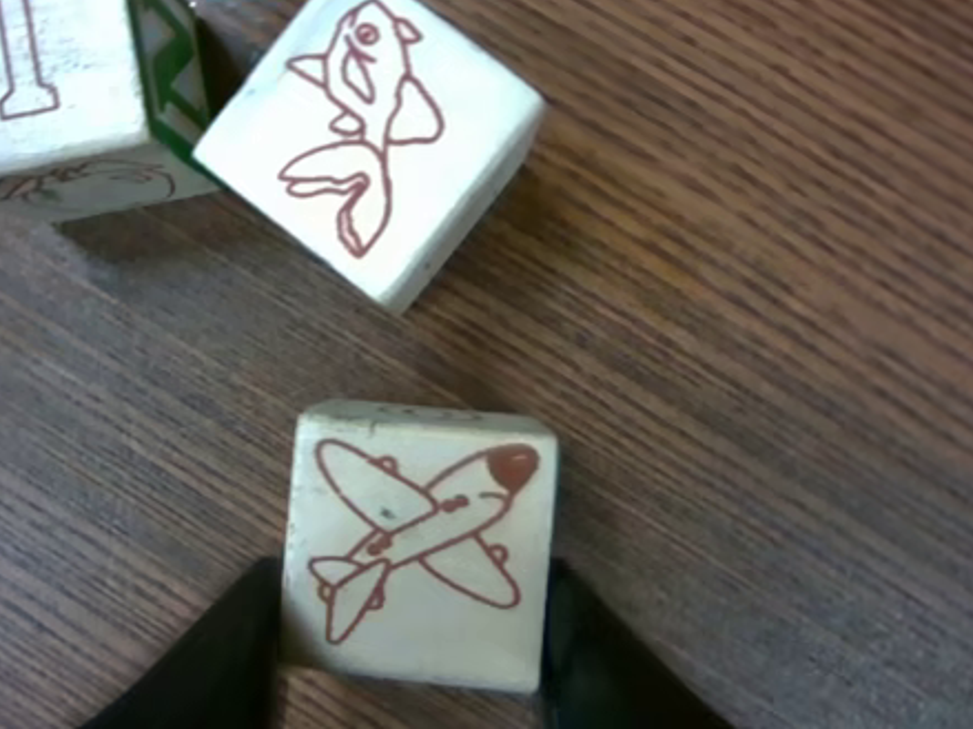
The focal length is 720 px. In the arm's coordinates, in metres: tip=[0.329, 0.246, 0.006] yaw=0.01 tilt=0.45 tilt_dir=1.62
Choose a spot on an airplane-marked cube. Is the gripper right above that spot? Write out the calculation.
Airplane-marked cube: at (422, 481)
Going straight down, the gripper lands at: (410, 591)
Offset right in the picture ≈ 0.001 m
Offset up in the picture ≈ 0.017 m
Picture right, in the arm's axes = (cos(yaw), sin(yaw)) = (cos(0.01), sin(0.01)) = (1.000, 0.010)
Picture up, in the arm's axes = (-sin(yaw), cos(yaw)) = (-0.010, 1.000)
Move = offset right · picture right + offset up · picture up = 0.001 · (1.000, 0.010) + 0.017 · (-0.010, 1.000) = (0.001, 0.017) m
New position = tip + move = (0.329, 0.246) + (0.001, 0.017) = (0.330, 0.263) m
Distance to move = √(0.001² + 0.017²) = 0.017 m
Lined up (within 0.02 m)? 0.017 < 0.02, so yes
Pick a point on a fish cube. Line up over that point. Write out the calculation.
Fish cube: at (366, 140)
Going straight down, the gripper lands at: (410, 591)
Offset right in the picture ≈ -0.005 m
Offset up in the picture ≈ 0.056 m
Picture right, in the arm's axes = (cos(yaw), sin(yaw)) = (cos(0.01), sin(0.01)) = (1.000, 0.010)
Picture up, in the arm's axes = (-sin(yaw), cos(yaw)) = (-0.010, 1.000)
Move = offset right · picture right + offset up · picture up = -0.005 · (1.000, 0.010) + 0.056 · (-0.010, 1.000) = (-0.006, 0.056) m
New position = tip + move = (0.329, 0.246) + (-0.006, 0.056) = (0.323, 0.302) m
Distance to move = √((-0.006)² + 0.056²) = 0.056 m
Lined up before the move (within 0.02 m)? 0.056 ≥ 0.02, so no
